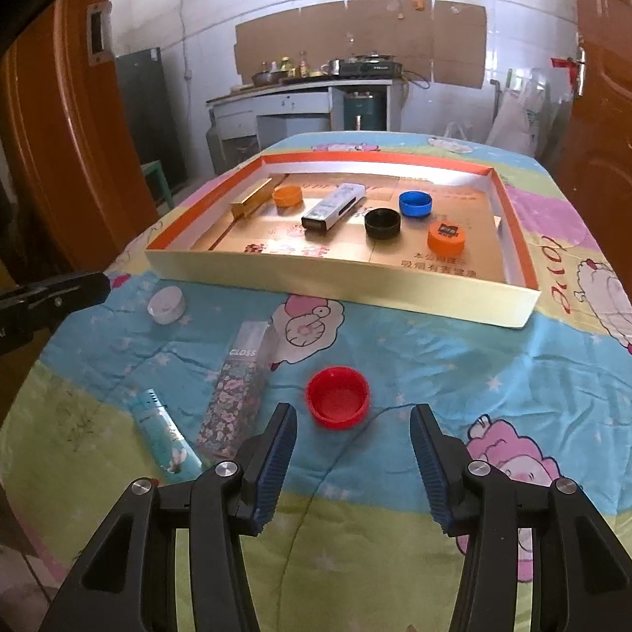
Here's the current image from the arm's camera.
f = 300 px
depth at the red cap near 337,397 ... 14.6 centimeters
